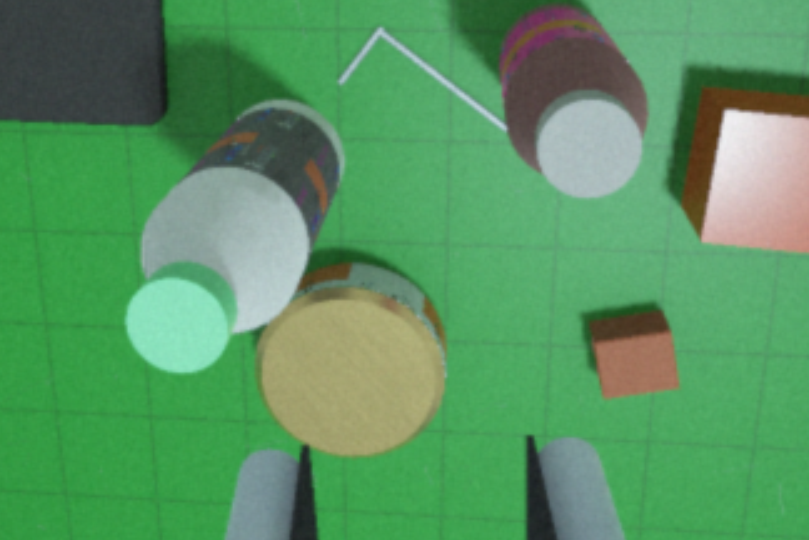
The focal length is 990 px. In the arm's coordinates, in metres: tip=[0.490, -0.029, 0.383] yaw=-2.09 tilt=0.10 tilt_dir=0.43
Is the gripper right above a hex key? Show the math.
Hex key: at (423, 66)
Spot straight below the gripper: (458, 69)
Error right in the image ≈ -0.015 m
Error up in the image ≈ 0.003 m
Image right, in the arm's axes = (cos(yaw), sin(yaw)) = (cos(-2.09), sin(-2.09)) = (-0.496, -0.868)
Image up, in the arm's axes = (-sin(yaw), cos(yaw)) = (0.868, -0.496)
Move = error right × image right + error up × image up = -0.015 × (-0.496, -0.868) + 0.003 × (0.868, -0.496) = (0.010, 0.012) m
Goal = tip + move = (0.490, -0.029) + (0.010, 0.012) = (0.500, -0.017) m
Distance to move = √(0.010² + 0.012²) = 0.016 m
Lined up (within 0.02 m)? 0.016 < 0.02, so yes
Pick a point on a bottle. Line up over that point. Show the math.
Bottle: at (573, 101)
Spot straight below the gripper: (458, 69)
Error right in the image ≈ 0.036 m
Error up in the image ≈ 0.017 m (as if seen from straight overhead; perspective puts the point's pixel below the landing spot)
Image right, in the arm's axes = (cos(yaw), sin(yaw)) = (cos(-2.09), sin(-2.09)) = (-0.496, -0.868)
Image up, in the arm's axes = (-sin(yaw), cos(yaw)) = (0.868, -0.496)
Move = error right × image right + error up × image up = 0.036 × (-0.496, -0.868) + 0.017 × (0.868, -0.496) = (-0.003, -0.040) m
Goal = tip + move = (0.490, -0.029) + (-0.003, -0.040) = (0.487, -0.069) m
Distance to move = √((-0.003)² + (-0.040)²) = 0.040 m
Lined up before moving (within 0.02 m)? 0.040 ≥ 0.02, so no
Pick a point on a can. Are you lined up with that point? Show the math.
Can: at (353, 361)
Spot straight below the gripper: (458, 69)
Error right in the image ≈ -0.048 m
Error up in the image ≈ -0.120 m
Image right, in the arm's axes = (cos(yaw), sin(yaw)) = (cos(-2.09), sin(-2.09)) = (-0.496, -0.868)
Image up, in the arm's axes = (-sin(yaw), cos(yaw)) = (0.868, -0.496)
Move = error right × image right + error up × image up = -0.048 × (-0.496, -0.868) + (-0.120) × (0.868, -0.496) = (-0.080, 0.101) m
Goal = tip + move = (0.490, -0.029) + (-0.080, 0.101) = (0.410, 0.072) m
Distance to move = √((-0.080)² + 0.101²) = 0.129 m
Lined up (within 0.02 m)? 0.129 ≥ 0.02, so no
